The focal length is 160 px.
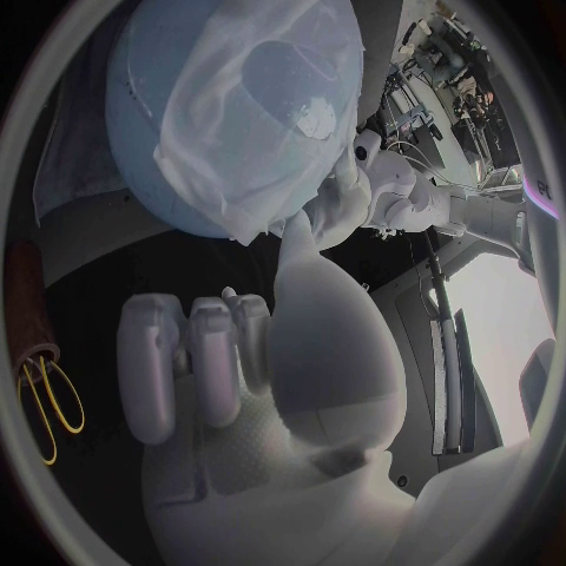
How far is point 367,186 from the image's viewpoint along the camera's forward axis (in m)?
0.162

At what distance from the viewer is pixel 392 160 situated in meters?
0.180

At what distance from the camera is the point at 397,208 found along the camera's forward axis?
199 millimetres

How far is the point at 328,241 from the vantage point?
224mm

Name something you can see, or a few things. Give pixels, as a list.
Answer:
- white sheet mask (237,119)

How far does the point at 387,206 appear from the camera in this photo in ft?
0.698

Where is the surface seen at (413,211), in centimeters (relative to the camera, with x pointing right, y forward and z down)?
(22.1, 19.4, -9.3)

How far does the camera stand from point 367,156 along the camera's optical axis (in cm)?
17.4

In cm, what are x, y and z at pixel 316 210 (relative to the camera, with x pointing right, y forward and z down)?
(5.2, 20.4, -7.9)

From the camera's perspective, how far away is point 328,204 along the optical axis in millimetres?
202

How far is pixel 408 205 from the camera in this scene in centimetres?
18.8
